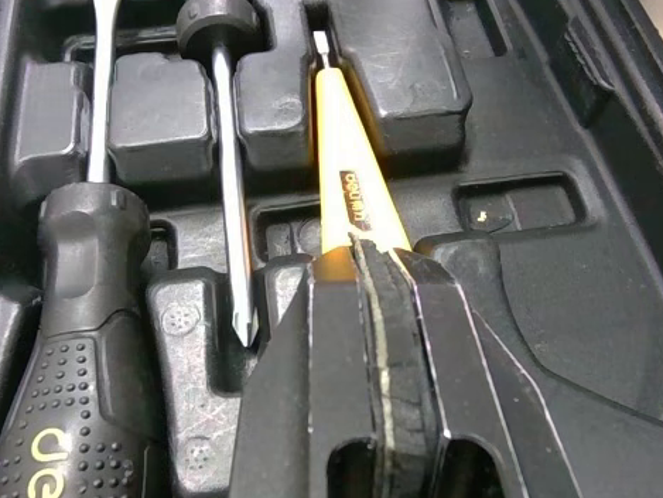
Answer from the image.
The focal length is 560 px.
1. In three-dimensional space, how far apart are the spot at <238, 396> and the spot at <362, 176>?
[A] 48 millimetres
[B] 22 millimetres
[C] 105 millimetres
[A] 48 millimetres
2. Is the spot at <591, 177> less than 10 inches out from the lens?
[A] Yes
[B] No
[A] Yes
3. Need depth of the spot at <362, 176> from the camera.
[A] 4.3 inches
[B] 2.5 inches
[A] 4.3 inches
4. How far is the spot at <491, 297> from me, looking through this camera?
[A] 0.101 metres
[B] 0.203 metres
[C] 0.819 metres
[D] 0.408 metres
[A] 0.101 metres
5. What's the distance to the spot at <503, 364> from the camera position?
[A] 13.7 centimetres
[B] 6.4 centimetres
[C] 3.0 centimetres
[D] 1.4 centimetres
[B] 6.4 centimetres
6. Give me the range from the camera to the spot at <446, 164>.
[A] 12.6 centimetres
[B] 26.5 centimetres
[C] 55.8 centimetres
[A] 12.6 centimetres
